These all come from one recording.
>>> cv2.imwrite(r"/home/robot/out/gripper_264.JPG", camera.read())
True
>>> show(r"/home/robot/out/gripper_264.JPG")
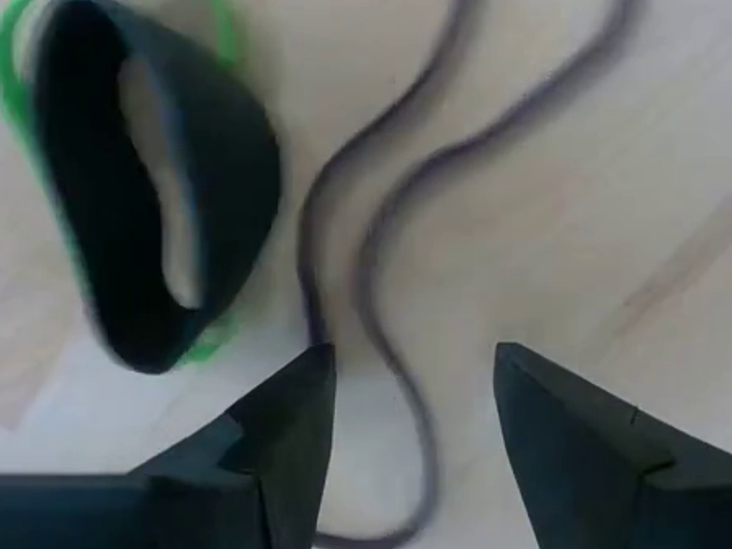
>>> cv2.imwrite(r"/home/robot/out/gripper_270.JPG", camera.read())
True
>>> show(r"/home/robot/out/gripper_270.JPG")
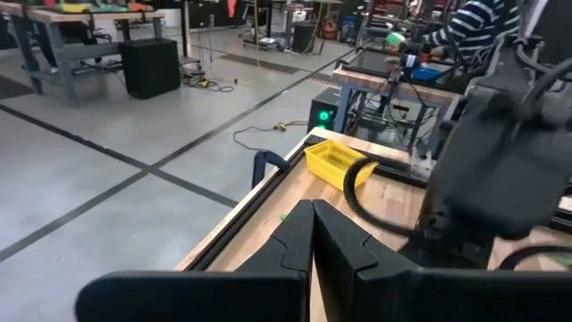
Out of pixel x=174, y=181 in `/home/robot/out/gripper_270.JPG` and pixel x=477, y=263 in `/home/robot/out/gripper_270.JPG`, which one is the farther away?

Ranking pixel x=174, y=181 in `/home/robot/out/gripper_270.JPG` and pixel x=477, y=263 in `/home/robot/out/gripper_270.JPG` by depth, the farther comes out as pixel x=174, y=181 in `/home/robot/out/gripper_270.JPG`.

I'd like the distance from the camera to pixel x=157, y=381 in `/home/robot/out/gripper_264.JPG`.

Pixel x=157, y=381 in `/home/robot/out/gripper_264.JPG` has a depth from the camera of 4.5 inches.

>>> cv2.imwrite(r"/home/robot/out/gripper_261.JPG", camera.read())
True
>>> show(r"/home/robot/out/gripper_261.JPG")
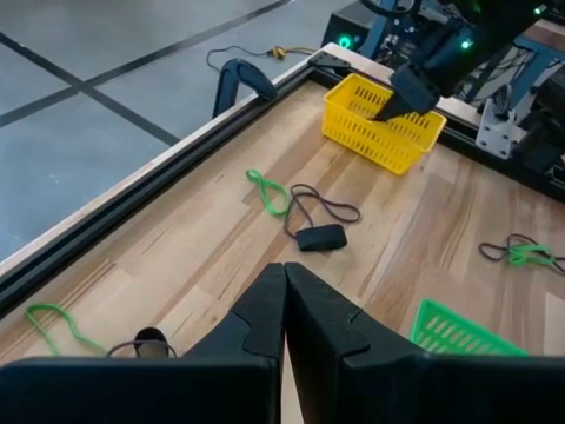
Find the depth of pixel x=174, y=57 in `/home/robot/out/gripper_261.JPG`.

The camera depth at pixel x=174, y=57 in `/home/robot/out/gripper_261.JPG` is 94.3 inches.

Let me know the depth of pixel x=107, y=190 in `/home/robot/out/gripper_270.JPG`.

The image puts pixel x=107, y=190 in `/home/robot/out/gripper_270.JPG` at a depth of 75.6 inches.

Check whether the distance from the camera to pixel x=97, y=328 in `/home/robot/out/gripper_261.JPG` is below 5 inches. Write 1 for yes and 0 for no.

0

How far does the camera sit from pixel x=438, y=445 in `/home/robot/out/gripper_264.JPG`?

The depth of pixel x=438, y=445 in `/home/robot/out/gripper_264.JPG` is 4.8 inches.

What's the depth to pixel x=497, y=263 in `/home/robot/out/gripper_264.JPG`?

From where the picture was taken, pixel x=497, y=263 in `/home/robot/out/gripper_264.JPG` is about 4.2 inches away.

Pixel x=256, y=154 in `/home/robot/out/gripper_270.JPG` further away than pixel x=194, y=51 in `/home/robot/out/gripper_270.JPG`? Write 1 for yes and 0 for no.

0

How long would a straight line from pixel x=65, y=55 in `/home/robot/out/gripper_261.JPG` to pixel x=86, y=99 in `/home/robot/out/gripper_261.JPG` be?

Measured point to point, pixel x=65, y=55 in `/home/robot/out/gripper_261.JPG` and pixel x=86, y=99 in `/home/robot/out/gripper_261.JPG` are 18.4 inches apart.

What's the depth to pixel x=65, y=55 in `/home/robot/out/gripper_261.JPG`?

The image puts pixel x=65, y=55 in `/home/robot/out/gripper_261.JPG` at a depth of 82.9 inches.

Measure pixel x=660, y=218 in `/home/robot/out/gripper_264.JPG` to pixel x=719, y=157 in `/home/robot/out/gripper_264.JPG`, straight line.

The real-world distance between pixel x=660, y=218 in `/home/robot/out/gripper_264.JPG` and pixel x=719, y=157 in `/home/robot/out/gripper_264.JPG` is approximately 0.6 inches.

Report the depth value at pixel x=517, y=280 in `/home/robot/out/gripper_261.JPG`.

Pixel x=517, y=280 in `/home/robot/out/gripper_261.JPG` lies at roughly 17.7 inches from the camera.

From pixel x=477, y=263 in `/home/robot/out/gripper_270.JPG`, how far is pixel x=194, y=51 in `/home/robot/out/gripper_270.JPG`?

A straight line from pixel x=477, y=263 in `/home/robot/out/gripper_270.JPG` to pixel x=194, y=51 in `/home/robot/out/gripper_270.JPG` would be 226.2 inches long.

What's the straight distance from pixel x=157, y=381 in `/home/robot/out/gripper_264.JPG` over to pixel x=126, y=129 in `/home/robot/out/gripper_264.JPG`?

distance from pixel x=157, y=381 in `/home/robot/out/gripper_264.JPG` to pixel x=126, y=129 in `/home/robot/out/gripper_264.JPG` is roughly 2.1 inches

